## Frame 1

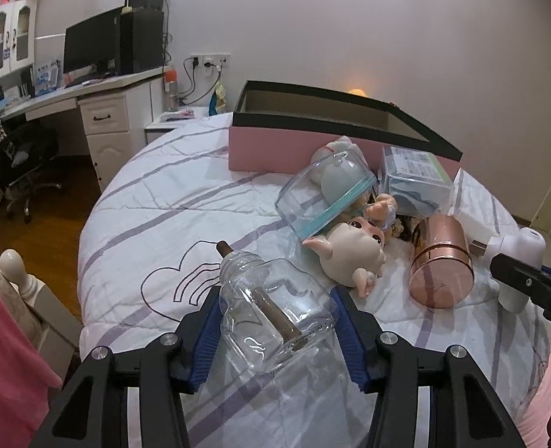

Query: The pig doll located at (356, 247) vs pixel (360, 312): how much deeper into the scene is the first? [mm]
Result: 38mm
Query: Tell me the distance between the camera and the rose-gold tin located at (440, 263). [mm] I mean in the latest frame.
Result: 121mm
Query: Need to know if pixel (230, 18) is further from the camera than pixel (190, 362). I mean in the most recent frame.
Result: yes
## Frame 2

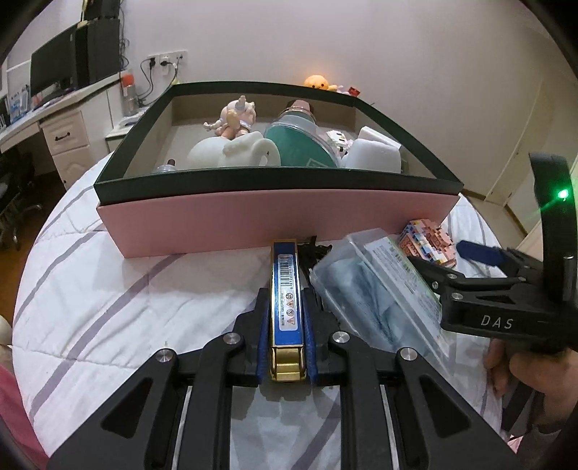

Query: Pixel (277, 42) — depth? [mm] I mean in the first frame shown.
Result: 1136mm
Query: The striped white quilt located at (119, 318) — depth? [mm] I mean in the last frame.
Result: 94mm
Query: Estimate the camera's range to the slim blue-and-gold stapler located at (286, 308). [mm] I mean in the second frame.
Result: 104mm
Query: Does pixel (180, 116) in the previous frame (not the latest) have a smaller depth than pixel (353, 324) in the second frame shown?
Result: no
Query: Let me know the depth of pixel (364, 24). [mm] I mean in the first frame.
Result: 1014mm
